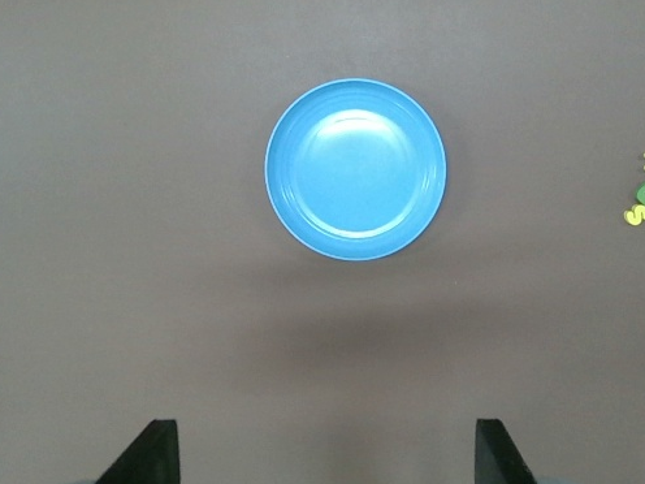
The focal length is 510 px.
- distance camera the surface at <63, 180>
(in centimetres)
- Its depth is about 60.9 cm.
- What's the 3D distance the surface at <549, 364> to the surface at <86, 177> in centimetres?
- Approximately 59.5 cm.
- Which of the surface at <459, 413> and the surface at <526, 57> is the camera farther from?
- The surface at <459, 413> is further away.
- The surface at <131, 479> — depth in centimetres?
- The camera is 12.3 cm from the surface at <131, 479>.
- What's the depth to the surface at <86, 177> in centimetres?
- 60.5 cm from the camera.
- How far from the camera would you say the surface at <384, 120> is in centimetres?
- It's about 55.1 cm away.
